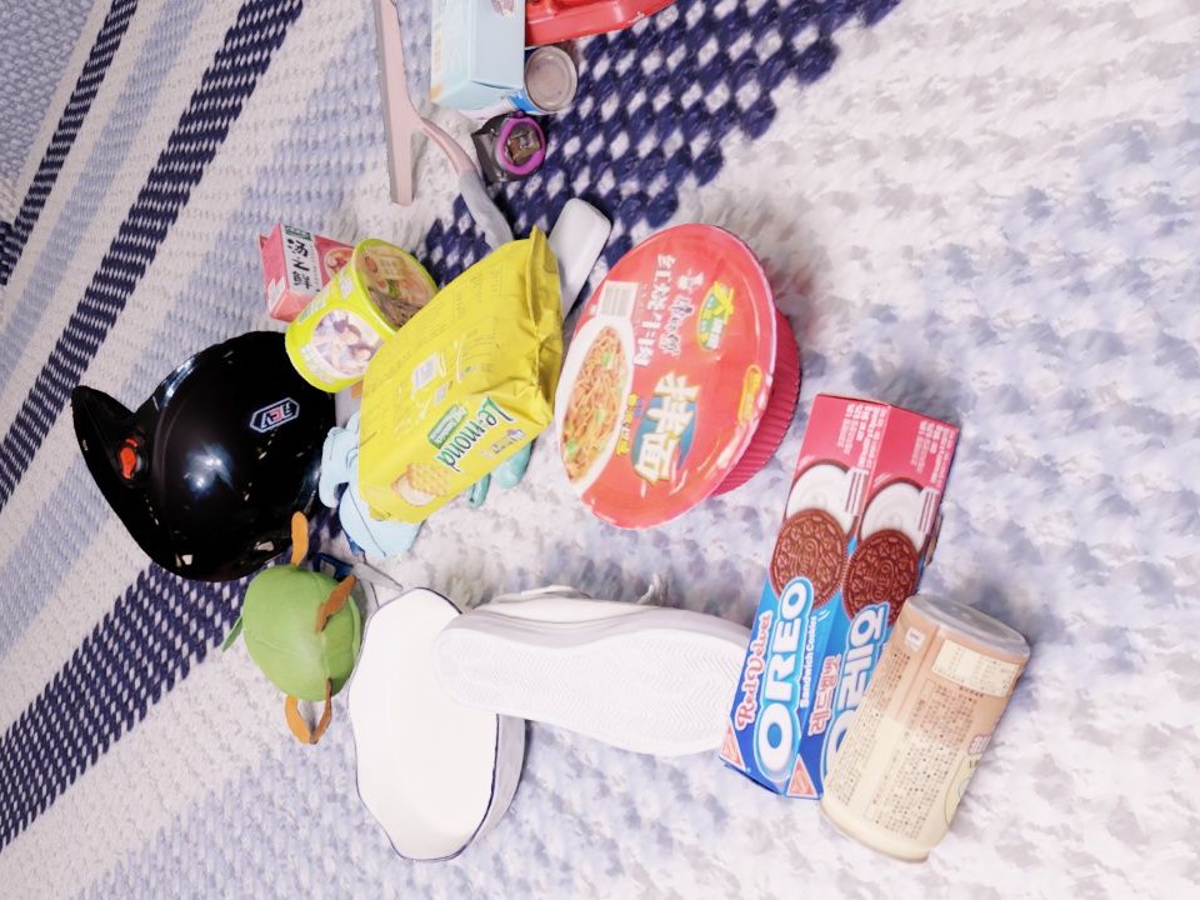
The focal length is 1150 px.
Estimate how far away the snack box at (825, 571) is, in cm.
59.9
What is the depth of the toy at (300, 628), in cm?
108.3
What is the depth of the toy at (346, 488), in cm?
104.6
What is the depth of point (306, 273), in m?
1.151
